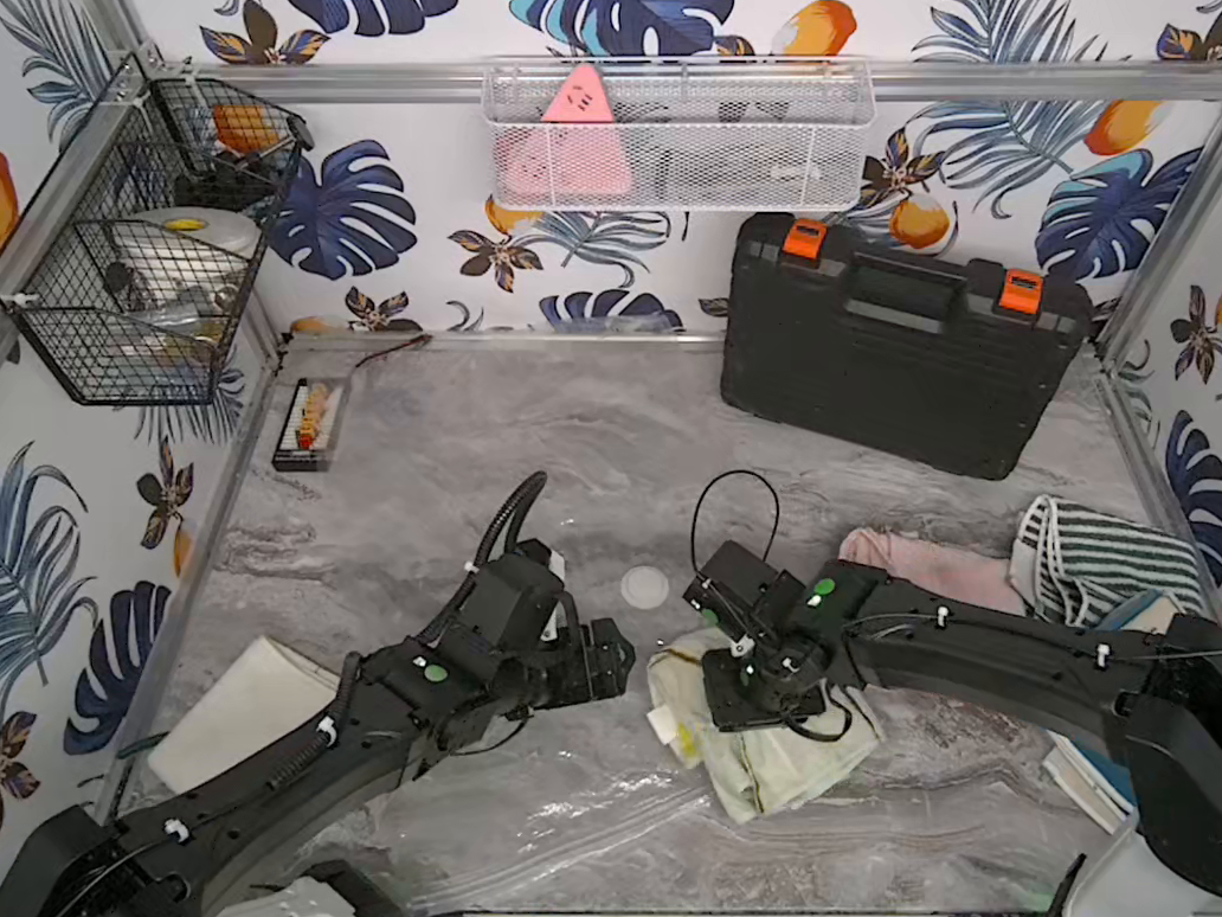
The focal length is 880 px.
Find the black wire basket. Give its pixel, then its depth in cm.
(129, 274), 85.9 cm
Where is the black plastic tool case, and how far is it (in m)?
(817, 332), 0.938 m
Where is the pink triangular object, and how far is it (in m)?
(576, 153), 0.899 m
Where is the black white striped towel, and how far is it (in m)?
(1066, 557), 0.983 m
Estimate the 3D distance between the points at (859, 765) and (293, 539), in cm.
67.3
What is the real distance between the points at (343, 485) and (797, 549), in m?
0.552
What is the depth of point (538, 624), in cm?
67.3
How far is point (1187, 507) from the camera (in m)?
1.121
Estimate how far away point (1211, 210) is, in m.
1.056
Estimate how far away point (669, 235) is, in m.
1.139
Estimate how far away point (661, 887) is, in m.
0.805
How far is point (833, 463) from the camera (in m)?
1.110
